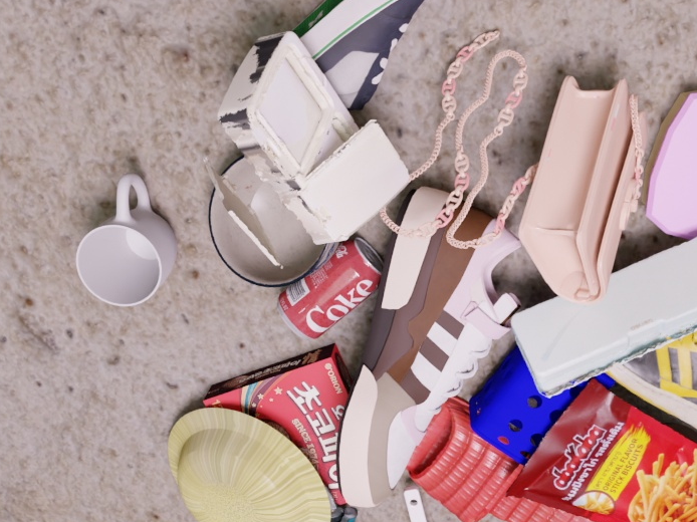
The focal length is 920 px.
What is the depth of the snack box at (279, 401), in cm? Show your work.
Opposite edges: (335, 345), (335, 504)
Actual span across the line of sight ≈ 15.8 cm
Span in pixels = 504 - 345 = 159 px
Depth = focal length * actual span / span in pixels = 920 * 15.8 / 159 = 91.4 cm
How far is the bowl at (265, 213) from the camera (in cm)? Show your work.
Opposite edges: (218, 175), (316, 268)
Actual span across the line of sight ≈ 11.8 cm
Span in pixels = sqrt((316 - 218)^2 + (268 - 175)^2) = 135 px
Depth = focal length * actual span / span in pixels = 920 * 11.8 / 135 = 80.4 cm
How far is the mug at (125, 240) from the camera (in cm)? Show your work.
Opposite edges: (147, 188), (84, 286)
Actual span across the line of sight ≈ 10.2 cm
Span in pixels = sqrt((147 - 84)^2 + (286 - 188)^2) = 117 px
Depth = focal length * actual span / span in pixels = 920 * 10.2 / 117 = 80.2 cm
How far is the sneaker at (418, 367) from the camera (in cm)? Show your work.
Opposite edges: (442, 191), (343, 492)
Actual span across the line of sight ≈ 28.2 cm
Span in pixels = sqrt((442 - 343)^2 + (492 - 191)^2) = 317 px
Depth = focal length * actual span / span in pixels = 920 * 28.2 / 317 = 81.8 cm
